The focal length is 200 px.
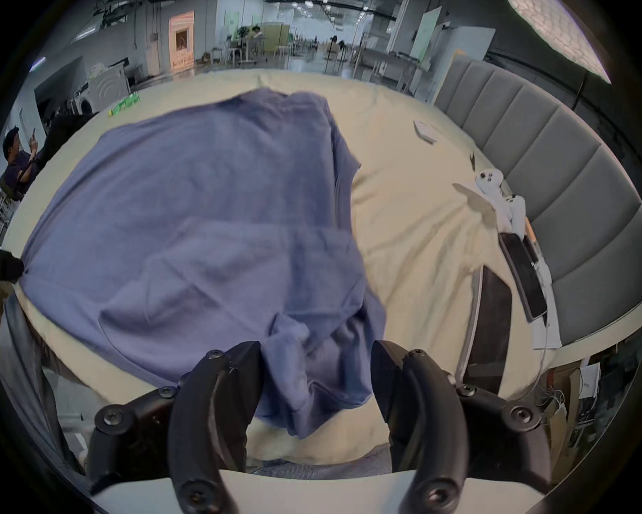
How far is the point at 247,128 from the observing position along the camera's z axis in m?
0.268

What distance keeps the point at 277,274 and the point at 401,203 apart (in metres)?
0.176

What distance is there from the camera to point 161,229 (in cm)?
16.0

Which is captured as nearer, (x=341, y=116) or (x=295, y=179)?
(x=295, y=179)

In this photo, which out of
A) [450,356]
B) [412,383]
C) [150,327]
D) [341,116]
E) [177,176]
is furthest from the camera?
[341,116]

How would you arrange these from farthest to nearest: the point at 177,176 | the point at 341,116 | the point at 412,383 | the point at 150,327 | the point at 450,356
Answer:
the point at 341,116 > the point at 177,176 > the point at 450,356 > the point at 150,327 > the point at 412,383

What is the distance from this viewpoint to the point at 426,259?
19.6 centimetres

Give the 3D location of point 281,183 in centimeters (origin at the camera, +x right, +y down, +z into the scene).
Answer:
(-4.4, -8.4, 21.2)

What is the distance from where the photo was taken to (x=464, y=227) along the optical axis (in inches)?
9.40

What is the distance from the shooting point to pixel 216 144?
0.786ft

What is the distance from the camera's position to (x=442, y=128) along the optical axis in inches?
18.85

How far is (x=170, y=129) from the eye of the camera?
0.256m

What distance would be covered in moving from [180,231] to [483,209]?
0.447 metres

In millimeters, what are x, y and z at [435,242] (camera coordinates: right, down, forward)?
(138, -18, 212)

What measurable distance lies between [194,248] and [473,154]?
2.295 ft

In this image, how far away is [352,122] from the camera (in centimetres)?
33.7

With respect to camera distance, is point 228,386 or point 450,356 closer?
point 228,386

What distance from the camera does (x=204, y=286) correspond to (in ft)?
0.455

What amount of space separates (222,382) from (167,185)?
0.798 feet

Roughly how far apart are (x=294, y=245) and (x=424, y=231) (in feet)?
0.511

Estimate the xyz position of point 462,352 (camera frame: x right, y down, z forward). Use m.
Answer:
(0.144, 0.095, 0.150)

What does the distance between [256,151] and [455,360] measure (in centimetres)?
34.3

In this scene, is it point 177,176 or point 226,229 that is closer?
point 226,229
